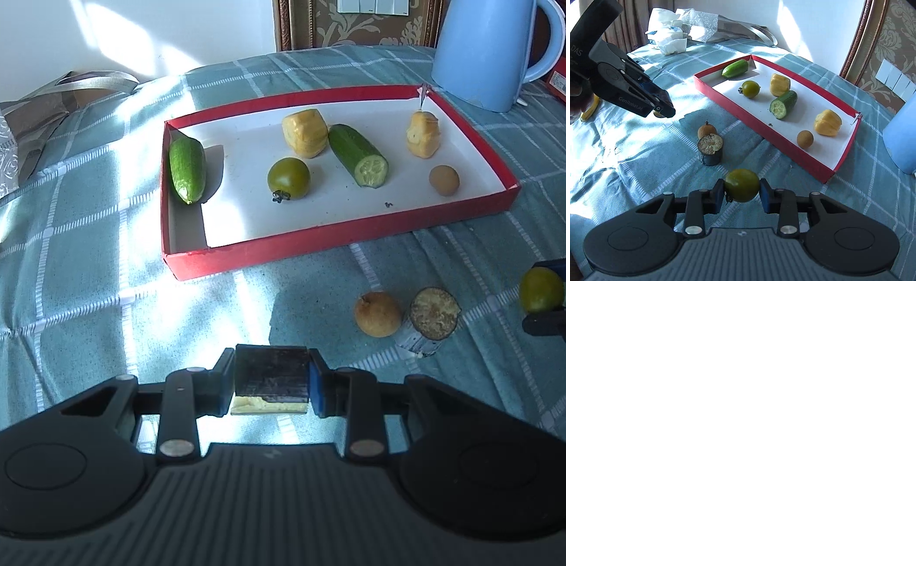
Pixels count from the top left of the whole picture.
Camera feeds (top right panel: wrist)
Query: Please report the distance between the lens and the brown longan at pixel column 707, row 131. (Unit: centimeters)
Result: About 23.2 cm.
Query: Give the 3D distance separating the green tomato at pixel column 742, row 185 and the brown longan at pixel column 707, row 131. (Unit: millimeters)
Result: About 127 mm.
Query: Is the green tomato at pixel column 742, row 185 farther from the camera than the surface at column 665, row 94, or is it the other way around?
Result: The surface at column 665, row 94.
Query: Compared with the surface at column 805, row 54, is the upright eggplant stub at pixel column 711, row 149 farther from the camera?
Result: No.
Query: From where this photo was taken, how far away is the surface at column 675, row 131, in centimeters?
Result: About 25.7 cm.
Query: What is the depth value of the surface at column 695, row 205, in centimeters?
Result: About 7.6 cm.
